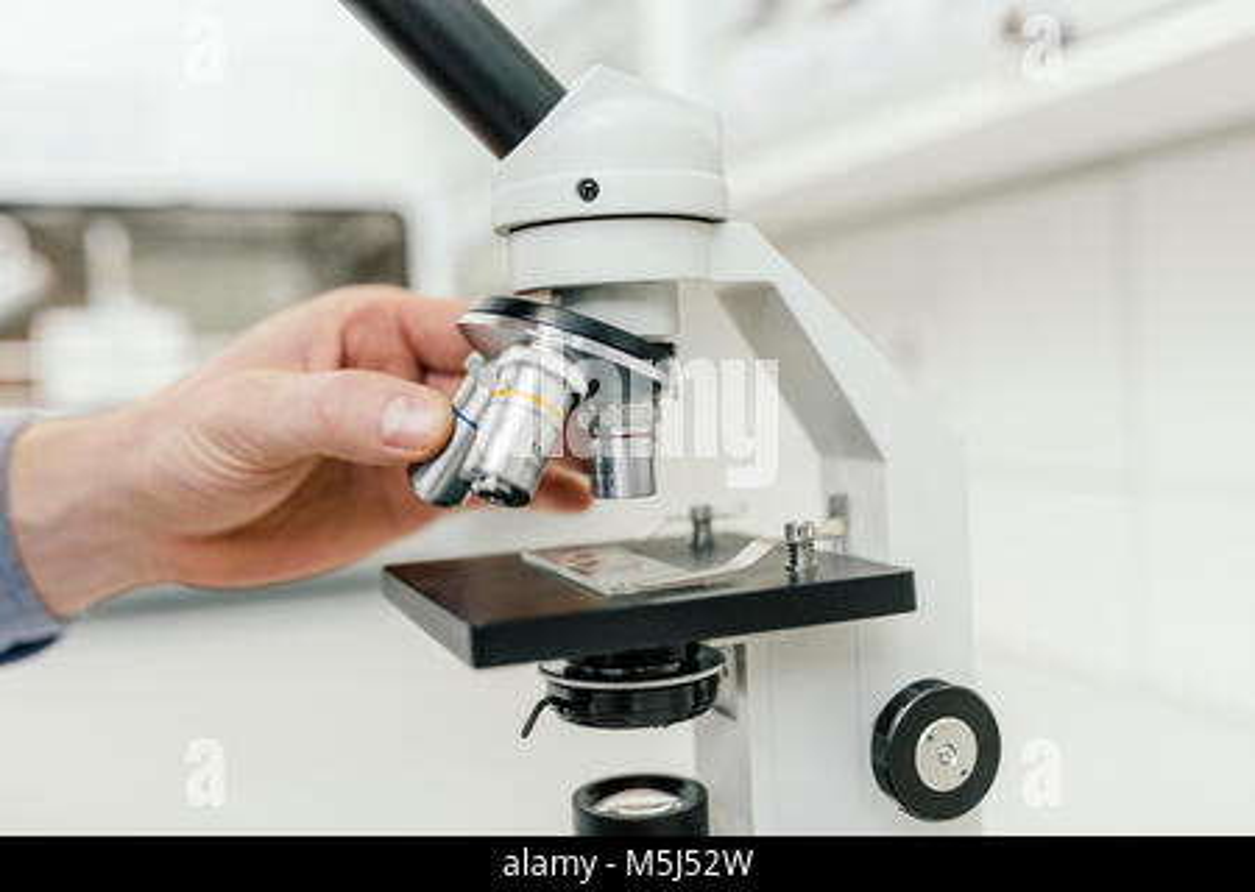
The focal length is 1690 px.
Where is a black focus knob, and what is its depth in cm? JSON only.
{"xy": [935, 751], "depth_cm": 45.0}
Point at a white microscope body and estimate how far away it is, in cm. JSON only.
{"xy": [846, 397], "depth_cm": 45.9}
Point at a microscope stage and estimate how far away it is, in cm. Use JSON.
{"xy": [631, 623], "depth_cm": 40.7}
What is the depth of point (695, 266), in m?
0.429
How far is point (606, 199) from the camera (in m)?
0.412
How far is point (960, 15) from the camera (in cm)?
53.3
